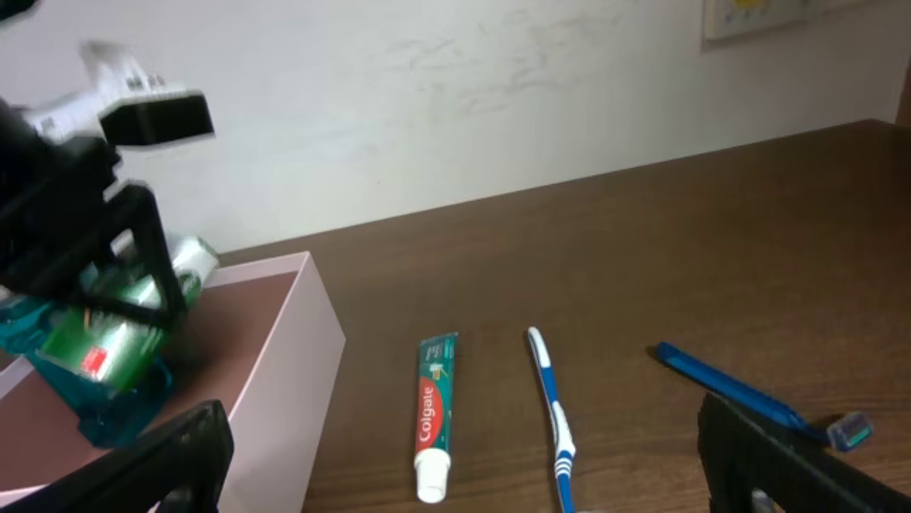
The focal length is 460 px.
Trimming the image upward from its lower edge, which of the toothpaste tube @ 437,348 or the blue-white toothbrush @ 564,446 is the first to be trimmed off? The blue-white toothbrush
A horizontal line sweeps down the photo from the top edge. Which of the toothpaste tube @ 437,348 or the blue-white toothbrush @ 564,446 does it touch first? The toothpaste tube
